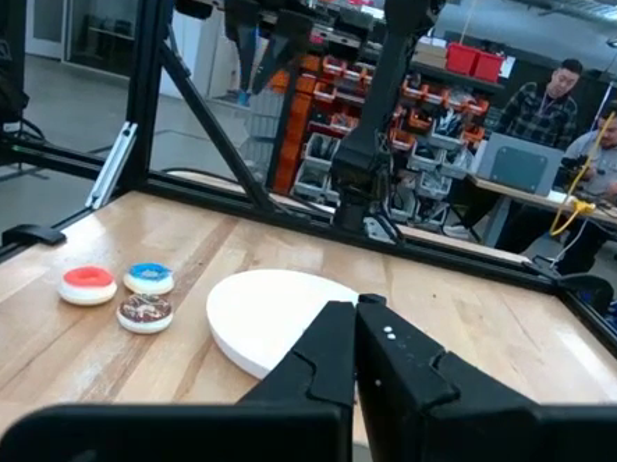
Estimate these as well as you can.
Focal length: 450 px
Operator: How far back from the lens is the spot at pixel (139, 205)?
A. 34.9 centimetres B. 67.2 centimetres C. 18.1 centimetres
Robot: B. 67.2 centimetres
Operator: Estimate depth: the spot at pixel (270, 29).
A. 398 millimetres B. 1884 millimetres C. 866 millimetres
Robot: A. 398 millimetres
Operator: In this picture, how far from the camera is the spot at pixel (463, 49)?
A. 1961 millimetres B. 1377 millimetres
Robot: A. 1961 millimetres
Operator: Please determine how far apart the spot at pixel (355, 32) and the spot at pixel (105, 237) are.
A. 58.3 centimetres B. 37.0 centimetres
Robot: B. 37.0 centimetres
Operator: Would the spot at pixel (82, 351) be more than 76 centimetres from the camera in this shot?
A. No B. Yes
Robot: A. No
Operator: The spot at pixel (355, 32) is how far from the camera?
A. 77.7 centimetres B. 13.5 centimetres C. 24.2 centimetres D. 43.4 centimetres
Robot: D. 43.4 centimetres
